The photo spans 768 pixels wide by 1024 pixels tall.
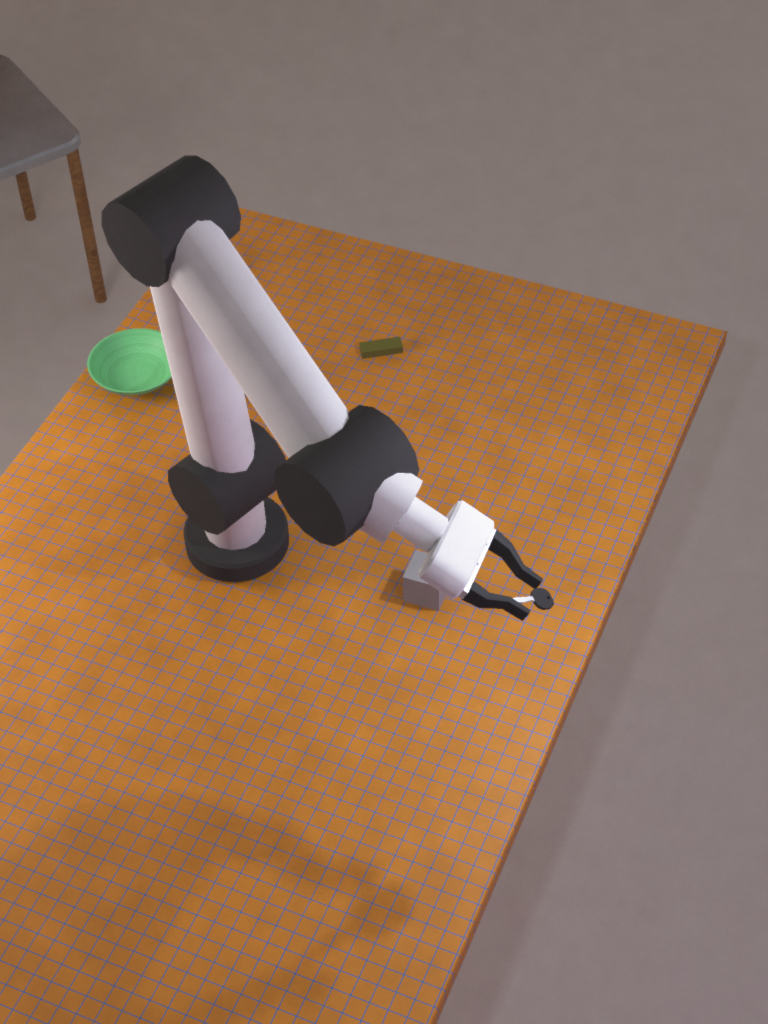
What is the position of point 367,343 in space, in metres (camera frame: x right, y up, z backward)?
(-0.024, 0.249, -2.466)

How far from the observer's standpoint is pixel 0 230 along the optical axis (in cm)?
413.5

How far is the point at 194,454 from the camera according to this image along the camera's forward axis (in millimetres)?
2067

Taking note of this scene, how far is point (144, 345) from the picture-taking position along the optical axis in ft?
8.11

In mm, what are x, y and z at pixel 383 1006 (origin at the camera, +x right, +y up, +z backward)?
(-1, -529, -1784)

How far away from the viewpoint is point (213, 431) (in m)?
2.02

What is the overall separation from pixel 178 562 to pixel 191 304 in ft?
1.62

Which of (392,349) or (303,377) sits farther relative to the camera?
(392,349)

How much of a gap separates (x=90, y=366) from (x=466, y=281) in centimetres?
59.2

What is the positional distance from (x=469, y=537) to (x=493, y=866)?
0.40 meters

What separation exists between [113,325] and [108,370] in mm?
1477

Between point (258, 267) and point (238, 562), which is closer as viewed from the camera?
point (238, 562)

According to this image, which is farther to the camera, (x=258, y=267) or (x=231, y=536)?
(x=258, y=267)

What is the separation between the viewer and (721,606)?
10.803 ft

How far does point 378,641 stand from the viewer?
6.928 feet

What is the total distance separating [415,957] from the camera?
5.975ft

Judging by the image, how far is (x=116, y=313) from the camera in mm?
3917
